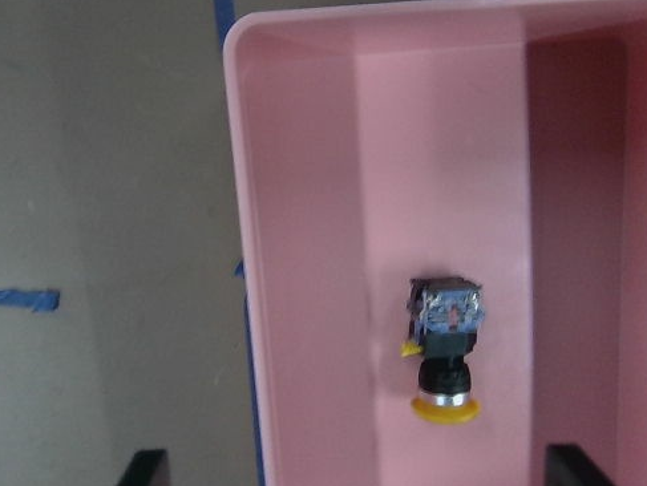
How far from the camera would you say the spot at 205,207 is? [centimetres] 32.8cm
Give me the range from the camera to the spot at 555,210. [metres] 0.360m
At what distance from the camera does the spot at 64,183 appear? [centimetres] 31.5cm
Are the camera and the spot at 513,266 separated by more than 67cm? no
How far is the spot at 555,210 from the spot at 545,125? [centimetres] 5.0cm
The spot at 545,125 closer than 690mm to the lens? yes
